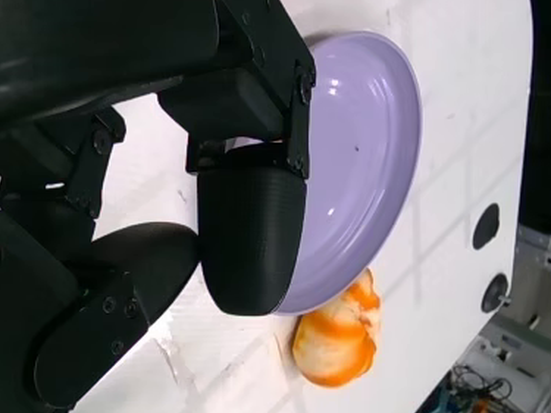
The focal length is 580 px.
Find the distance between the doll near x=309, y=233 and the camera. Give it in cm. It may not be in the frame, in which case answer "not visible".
not visible
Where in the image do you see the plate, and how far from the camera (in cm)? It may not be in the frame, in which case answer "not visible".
x=376, y=141, 44.6 cm
